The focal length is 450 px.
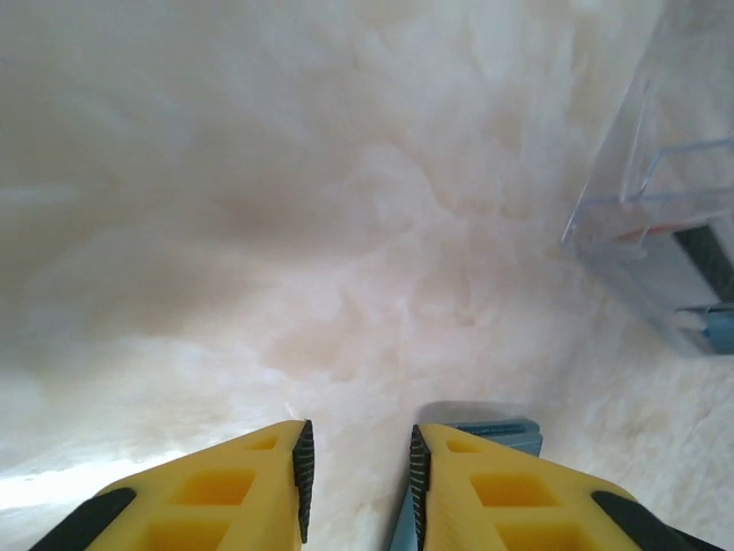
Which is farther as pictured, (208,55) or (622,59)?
(622,59)

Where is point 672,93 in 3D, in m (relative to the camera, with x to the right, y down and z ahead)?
(0.157, -0.093, 0.224)

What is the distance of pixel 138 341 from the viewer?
0.11 m

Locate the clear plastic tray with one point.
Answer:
(654, 217)

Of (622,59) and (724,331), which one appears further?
(724,331)

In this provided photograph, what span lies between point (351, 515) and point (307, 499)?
0.08 meters

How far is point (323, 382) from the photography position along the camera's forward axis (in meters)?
0.14

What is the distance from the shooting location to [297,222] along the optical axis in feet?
0.41

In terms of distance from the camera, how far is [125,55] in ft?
0.31

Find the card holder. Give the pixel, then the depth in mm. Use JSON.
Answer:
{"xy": [505, 433], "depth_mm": 198}

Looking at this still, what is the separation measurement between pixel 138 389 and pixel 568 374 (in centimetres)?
20.0

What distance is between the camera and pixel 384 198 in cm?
13.9

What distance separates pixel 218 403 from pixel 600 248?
0.552ft

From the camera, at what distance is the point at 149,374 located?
4.38 inches

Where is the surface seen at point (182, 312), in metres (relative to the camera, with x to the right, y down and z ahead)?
(-0.044, 0.008, 0.113)

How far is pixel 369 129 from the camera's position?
5.15 inches

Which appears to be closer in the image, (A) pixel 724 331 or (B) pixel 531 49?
(B) pixel 531 49

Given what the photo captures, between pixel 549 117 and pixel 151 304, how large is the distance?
15.7cm

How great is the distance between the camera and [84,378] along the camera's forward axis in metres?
0.10
